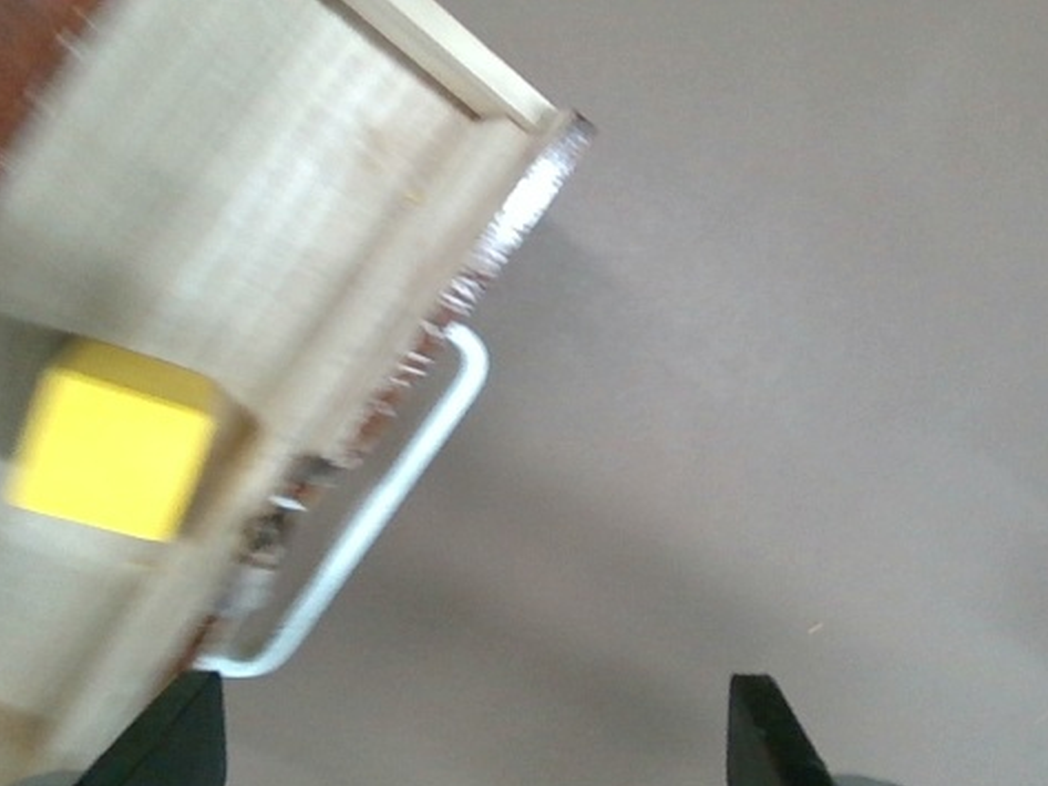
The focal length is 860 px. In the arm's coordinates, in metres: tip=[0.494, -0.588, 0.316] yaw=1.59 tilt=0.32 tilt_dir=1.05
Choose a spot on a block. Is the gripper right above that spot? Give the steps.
Block: pixel (114, 441)
Where the gripper would land: (349, 373)
Offset right in the picture: about -0.095 m
Offset up in the picture: about 0.009 m (as if seen from straight overhead; perspective puts the point's pixel below the landing spot)
Picture right, in the arm's axes = (cos(yaw), sin(yaw)) = (cos(1.59), sin(1.59)) = (-0.019, 1.000)
Picture up, in the arm's axes = (-sin(yaw), cos(yaw)) = (-1.000, -0.019)
Move = offset right * picture right + offset up * picture up = -0.095 * (-0.019, 1.000) + 0.009 * (-1.000, -0.019) = (-0.007, -0.095) m
Target = tip + move = (0.494, -0.588) + (-0.007, -0.095) = (0.487, -0.683) m
Distance to move = sqrt((-0.007)^2 + (-0.095)^2) = 0.095 m
Lined up (within 0.02 m)? 0.095 >= 0.02, so no
